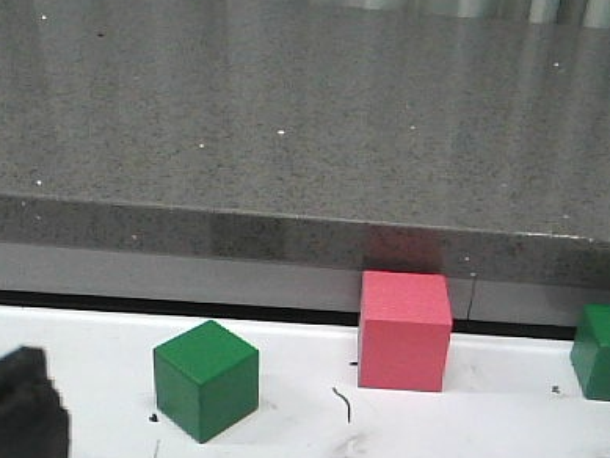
Operator: Which of the two, the pink cube at pixel (405, 331) or pixel (279, 167), is further from the camera?
Robot: pixel (279, 167)
Operator: What depth would a depth sensor at the camera report for pixel (455, 270)?
Robot: 56 cm
Operator: Can you tell how far pixel (225, 199) is from the camera?
Robot: 56 cm
Operator: Pixel (574, 447) — depth?
Robot: 49 cm
Operator: how far away is pixel (192, 408) from the camera in this shot
Robot: 47 cm
Operator: Which is closer to the camera if you compare pixel (388, 419) and pixel (511, 323)?
Robot: pixel (388, 419)
Operator: Report the point-to-point distance between the pink cube at pixel (405, 331) and pixel (279, 167).
Robot: 18 cm
